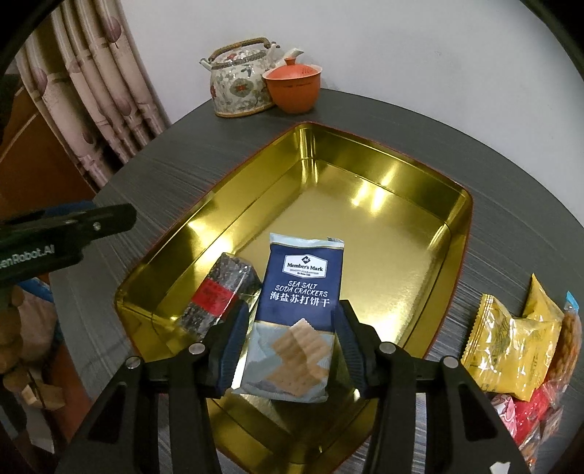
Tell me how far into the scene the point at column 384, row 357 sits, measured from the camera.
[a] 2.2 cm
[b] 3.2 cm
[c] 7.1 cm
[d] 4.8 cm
c

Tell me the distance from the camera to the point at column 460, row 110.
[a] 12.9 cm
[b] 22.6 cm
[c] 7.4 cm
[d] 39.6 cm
b

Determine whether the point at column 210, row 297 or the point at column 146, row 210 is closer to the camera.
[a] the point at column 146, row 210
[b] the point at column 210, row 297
b

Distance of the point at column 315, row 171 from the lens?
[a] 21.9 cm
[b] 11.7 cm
a

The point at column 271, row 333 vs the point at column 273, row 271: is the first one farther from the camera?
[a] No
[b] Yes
a

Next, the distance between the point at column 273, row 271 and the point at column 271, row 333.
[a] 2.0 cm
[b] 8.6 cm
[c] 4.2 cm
c

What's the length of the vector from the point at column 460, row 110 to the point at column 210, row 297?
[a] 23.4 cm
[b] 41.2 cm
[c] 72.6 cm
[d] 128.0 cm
b

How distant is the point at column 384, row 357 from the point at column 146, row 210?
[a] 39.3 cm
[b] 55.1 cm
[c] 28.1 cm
c

